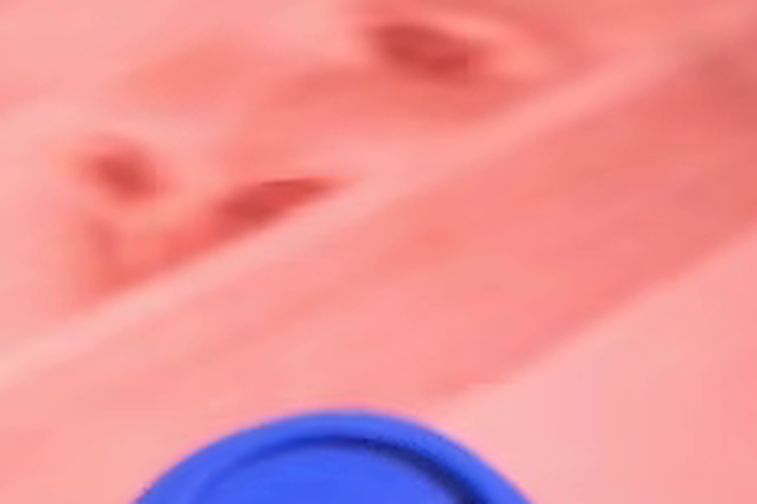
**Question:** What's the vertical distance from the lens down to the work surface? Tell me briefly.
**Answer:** The camera is 17.2 cm above the work surface.

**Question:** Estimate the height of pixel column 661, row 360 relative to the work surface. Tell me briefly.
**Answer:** Relative to the work surface, the height of pixel column 661, row 360 is 0.0 cm.

